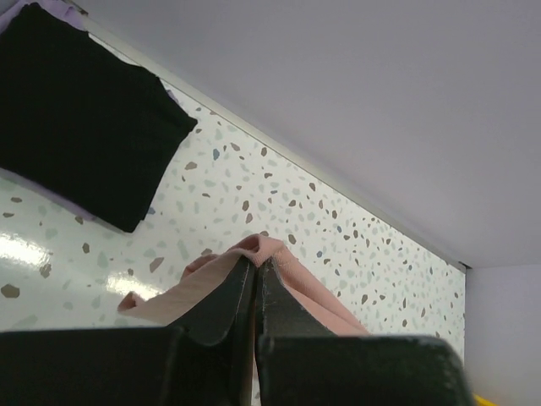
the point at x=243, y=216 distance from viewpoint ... 57.7 centimeters
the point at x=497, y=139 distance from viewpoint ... 50.9 centimeters
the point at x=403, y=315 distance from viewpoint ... 75.3 centimeters
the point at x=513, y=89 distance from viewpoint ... 42.7 centimeters
